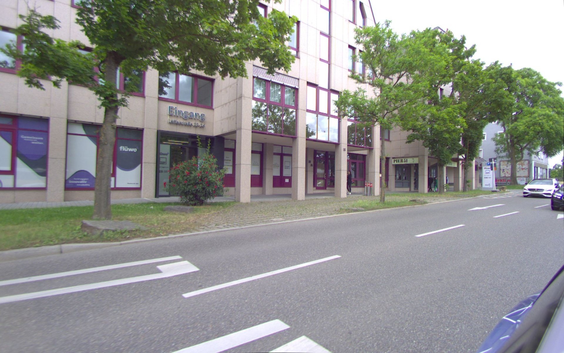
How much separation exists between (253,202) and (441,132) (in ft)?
55.4

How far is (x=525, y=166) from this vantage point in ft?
147

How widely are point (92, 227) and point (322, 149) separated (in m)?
19.0

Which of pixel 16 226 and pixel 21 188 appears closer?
pixel 16 226

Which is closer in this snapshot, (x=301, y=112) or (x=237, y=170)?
(x=237, y=170)

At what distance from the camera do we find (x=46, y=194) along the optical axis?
12.5 meters

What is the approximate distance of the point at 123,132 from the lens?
14.4 metres

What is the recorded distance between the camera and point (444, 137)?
22.3 m

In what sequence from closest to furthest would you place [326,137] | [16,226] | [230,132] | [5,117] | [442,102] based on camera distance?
1. [16,226]
2. [5,117]
3. [230,132]
4. [326,137]
5. [442,102]

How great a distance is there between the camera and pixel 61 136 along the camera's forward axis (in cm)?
1261

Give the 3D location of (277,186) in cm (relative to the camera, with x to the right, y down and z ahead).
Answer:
(-6, 90, 2011)

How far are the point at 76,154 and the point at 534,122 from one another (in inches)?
1688

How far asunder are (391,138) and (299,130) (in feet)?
49.7

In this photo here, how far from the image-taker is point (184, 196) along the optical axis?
11.8m

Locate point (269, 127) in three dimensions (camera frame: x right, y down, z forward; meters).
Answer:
(-0.46, -2.34, 15.63)

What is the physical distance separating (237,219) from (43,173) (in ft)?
30.9

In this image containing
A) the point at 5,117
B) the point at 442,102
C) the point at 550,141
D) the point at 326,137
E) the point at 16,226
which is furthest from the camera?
the point at 550,141

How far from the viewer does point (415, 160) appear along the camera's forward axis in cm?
2661

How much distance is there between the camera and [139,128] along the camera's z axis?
48.3ft

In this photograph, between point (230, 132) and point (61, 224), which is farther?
point (230, 132)

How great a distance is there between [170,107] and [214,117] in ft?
8.26

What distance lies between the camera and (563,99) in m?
33.3

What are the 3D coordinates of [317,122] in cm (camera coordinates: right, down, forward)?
(242, -295, 1775)
